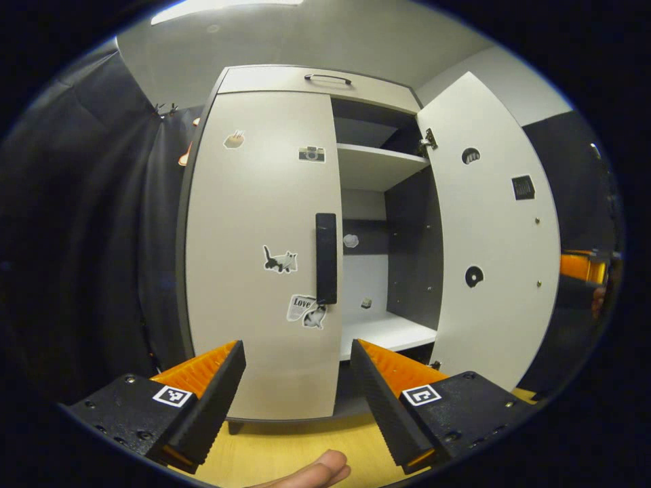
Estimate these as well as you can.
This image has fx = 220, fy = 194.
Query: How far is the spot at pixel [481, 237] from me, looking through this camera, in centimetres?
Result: ~31.6 cm
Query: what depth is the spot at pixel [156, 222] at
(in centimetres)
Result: ~63.6 cm
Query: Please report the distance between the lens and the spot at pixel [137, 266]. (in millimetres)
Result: ~602 mm
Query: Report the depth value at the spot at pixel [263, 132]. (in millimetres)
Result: ~322 mm
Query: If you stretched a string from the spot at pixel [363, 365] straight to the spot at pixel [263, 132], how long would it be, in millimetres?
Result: ~393 mm
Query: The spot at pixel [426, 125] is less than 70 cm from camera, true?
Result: yep
